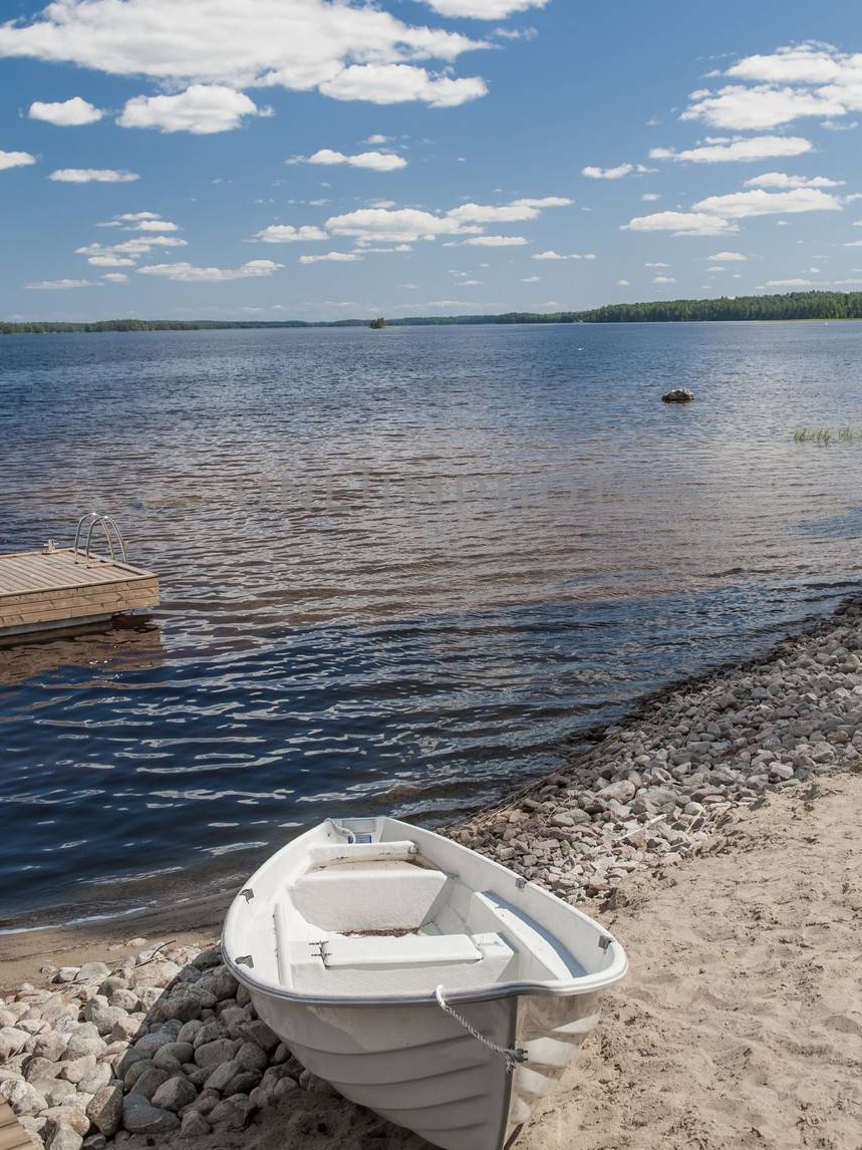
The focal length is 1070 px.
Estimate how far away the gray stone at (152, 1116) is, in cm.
656.6
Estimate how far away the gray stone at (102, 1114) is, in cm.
662.9
